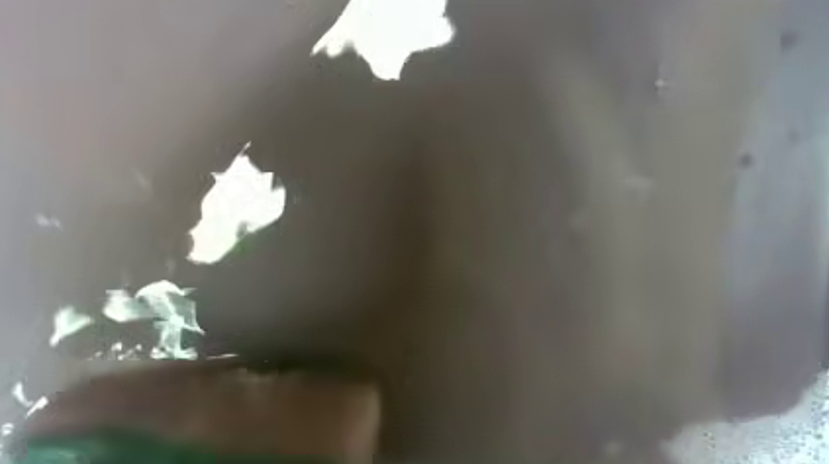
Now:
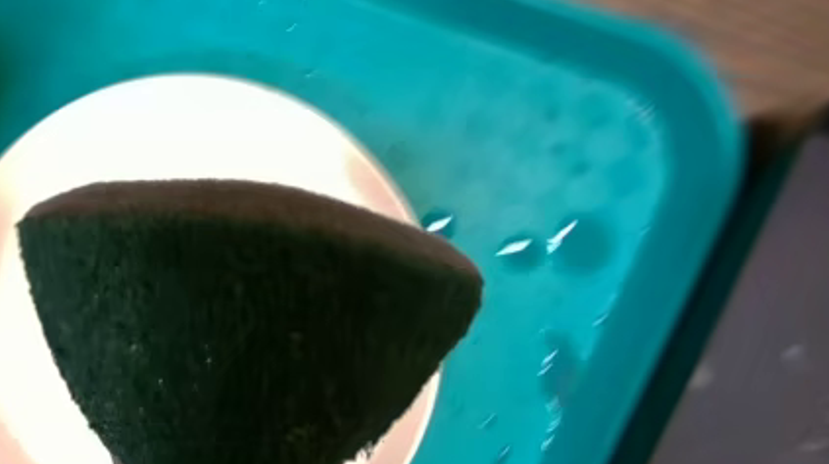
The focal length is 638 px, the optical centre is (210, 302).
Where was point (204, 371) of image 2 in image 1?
moved
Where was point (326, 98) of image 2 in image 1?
out of view
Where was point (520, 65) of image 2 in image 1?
out of view
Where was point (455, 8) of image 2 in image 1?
out of view
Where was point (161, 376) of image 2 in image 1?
moved
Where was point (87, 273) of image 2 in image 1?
moved
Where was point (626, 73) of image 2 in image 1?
out of view
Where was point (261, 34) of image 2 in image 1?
out of view
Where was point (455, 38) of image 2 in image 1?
out of view
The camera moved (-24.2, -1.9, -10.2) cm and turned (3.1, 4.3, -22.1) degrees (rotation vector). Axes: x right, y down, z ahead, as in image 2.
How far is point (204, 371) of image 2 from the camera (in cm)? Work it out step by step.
Match in image 1: it moved, so can't triangulate
Depth: about 7.3 cm
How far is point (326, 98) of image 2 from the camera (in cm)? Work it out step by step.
Match in image 1: out of view, so can't triangulate
Depth: about 23.5 cm
